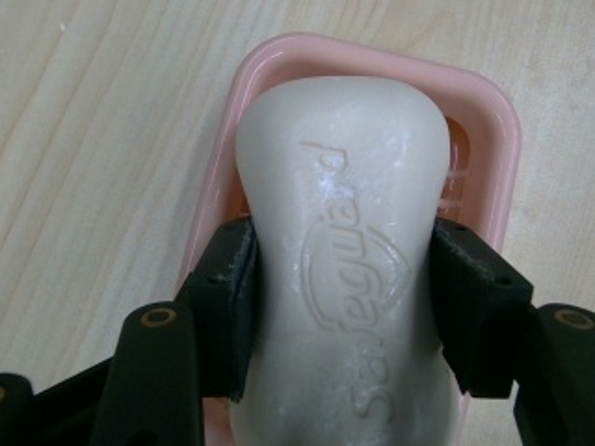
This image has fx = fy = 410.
Prompt: Find a pink soap dish and give the pixel.
Response: (x=493, y=140)

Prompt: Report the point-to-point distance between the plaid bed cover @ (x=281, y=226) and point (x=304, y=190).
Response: I don't see the plaid bed cover anywhere in the frame.

Prompt: Does point (x=417, y=244) sit beyond the 20 centimeters mark from the camera? (Y/N)
Response: N.

